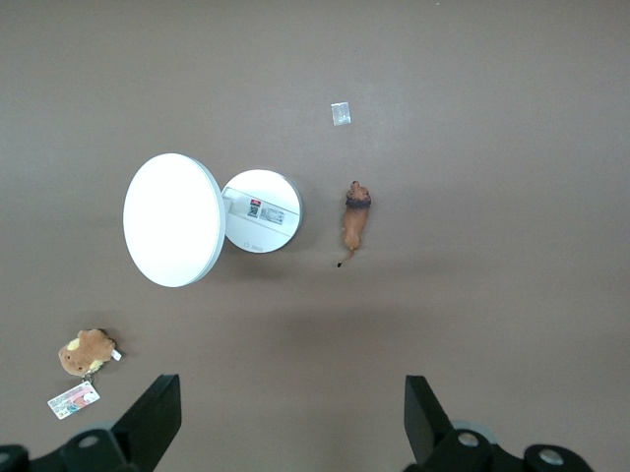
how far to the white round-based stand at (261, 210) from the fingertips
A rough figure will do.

40 centimeters

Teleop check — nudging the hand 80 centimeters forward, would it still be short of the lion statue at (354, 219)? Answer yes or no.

no

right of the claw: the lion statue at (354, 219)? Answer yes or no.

yes

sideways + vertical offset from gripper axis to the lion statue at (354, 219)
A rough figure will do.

right: 6 centimeters, up: 6 centimeters

